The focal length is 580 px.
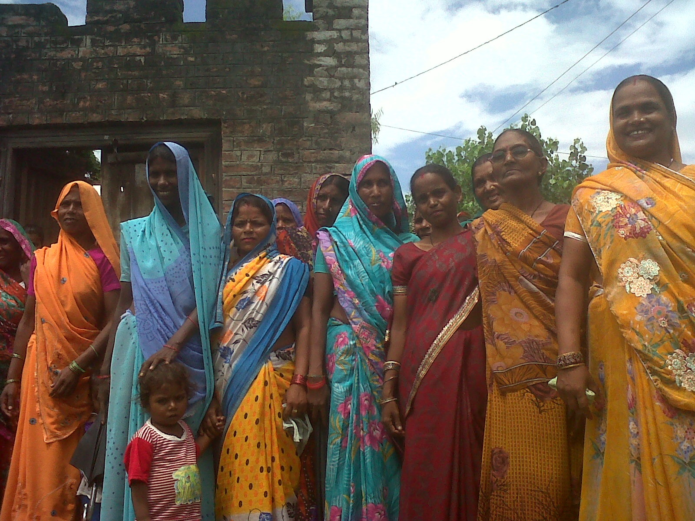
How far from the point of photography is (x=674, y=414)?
68.1 inches

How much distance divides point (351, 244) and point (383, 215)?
0.28m

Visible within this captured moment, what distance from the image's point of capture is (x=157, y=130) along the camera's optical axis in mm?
5586

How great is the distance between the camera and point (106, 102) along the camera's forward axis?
5.52m

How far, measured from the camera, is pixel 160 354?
104 inches

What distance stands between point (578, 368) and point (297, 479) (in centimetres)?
139

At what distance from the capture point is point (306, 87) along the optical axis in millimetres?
5441

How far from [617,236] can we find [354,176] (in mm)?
1510

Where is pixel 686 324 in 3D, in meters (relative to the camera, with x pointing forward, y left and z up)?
(1.77, -1.04, -0.20)

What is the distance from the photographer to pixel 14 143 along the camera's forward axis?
5.68m

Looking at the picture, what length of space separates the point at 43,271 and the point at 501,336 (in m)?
2.70

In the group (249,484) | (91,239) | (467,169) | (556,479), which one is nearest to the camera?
(556,479)

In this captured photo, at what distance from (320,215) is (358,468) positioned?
1642mm

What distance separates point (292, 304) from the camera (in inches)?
113

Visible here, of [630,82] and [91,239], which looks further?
[91,239]

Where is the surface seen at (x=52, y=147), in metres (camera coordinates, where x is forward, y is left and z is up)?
(5.69, 2.89, 1.11)

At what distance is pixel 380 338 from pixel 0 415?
2.41 m

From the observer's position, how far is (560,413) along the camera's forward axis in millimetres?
2061

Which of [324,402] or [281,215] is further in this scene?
[281,215]

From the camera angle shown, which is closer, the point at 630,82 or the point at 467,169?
the point at 630,82

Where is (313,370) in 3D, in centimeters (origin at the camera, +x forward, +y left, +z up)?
(272, 16, -51)

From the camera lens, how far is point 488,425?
7.11 feet

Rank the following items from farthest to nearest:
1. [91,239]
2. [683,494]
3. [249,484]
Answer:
[91,239], [249,484], [683,494]
